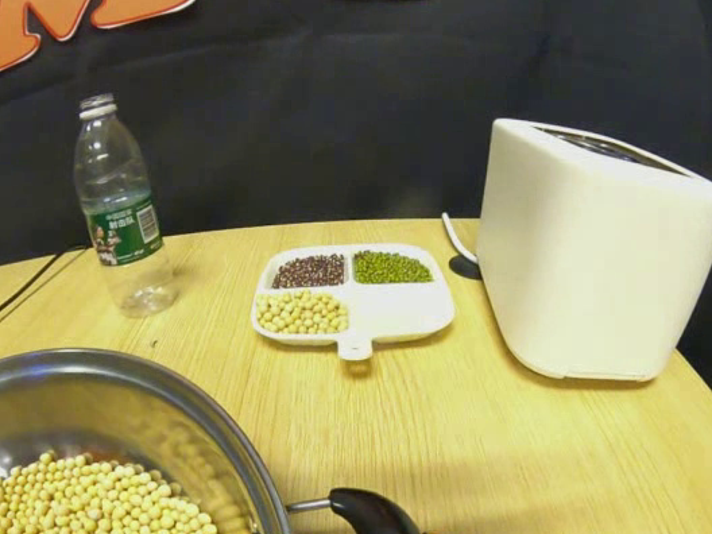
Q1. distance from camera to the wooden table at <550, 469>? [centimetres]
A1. 18.0

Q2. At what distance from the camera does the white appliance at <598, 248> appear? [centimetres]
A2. 19.6

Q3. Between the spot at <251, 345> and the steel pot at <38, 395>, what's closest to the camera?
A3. steel pot at <38, 395>

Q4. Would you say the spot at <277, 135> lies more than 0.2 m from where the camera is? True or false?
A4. true

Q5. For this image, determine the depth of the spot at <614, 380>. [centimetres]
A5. 24.0

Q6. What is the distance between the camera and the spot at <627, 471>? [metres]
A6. 0.172

